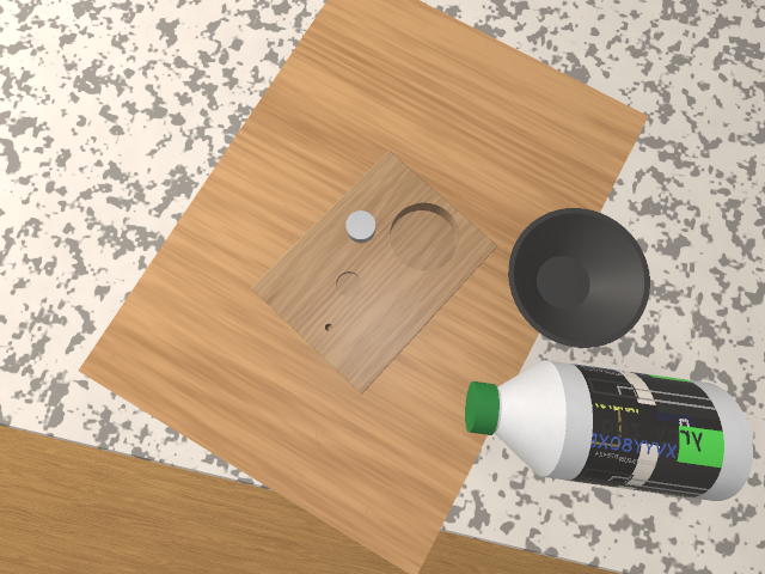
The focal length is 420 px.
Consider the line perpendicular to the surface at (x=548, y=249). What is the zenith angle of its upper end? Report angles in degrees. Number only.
42
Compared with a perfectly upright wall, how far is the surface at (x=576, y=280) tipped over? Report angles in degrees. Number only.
90
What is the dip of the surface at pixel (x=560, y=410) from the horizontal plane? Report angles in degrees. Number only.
37
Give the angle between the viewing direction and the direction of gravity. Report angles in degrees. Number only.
9
